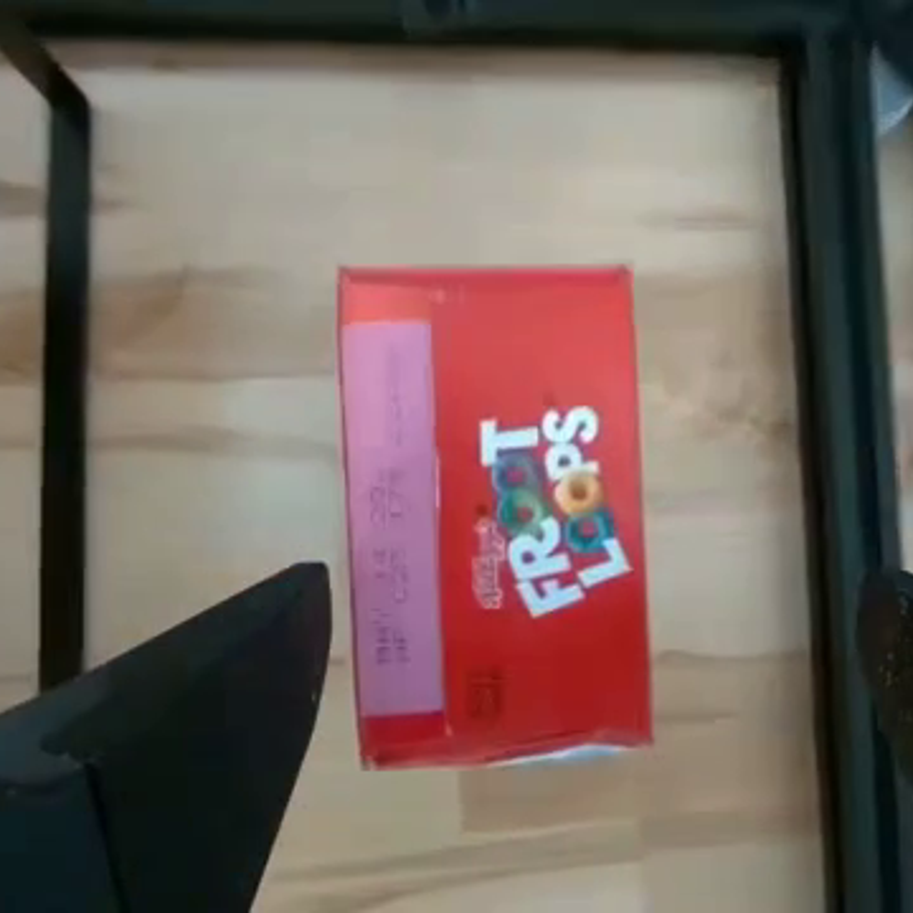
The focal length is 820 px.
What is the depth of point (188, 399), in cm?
23.1
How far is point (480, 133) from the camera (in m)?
0.242
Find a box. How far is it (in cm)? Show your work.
Location: (488, 353)
Endpoints: (483, 268), (506, 760)
Span in pixels = sqrt((506 - 483)^2 + (760 - 268)^2) = 493 px
Physical span ≈ 7.2 cm
Depth = focal length * physical span / span in pixels = 820 * 7.2 / 493 = 12.0 cm
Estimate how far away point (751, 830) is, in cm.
24.8
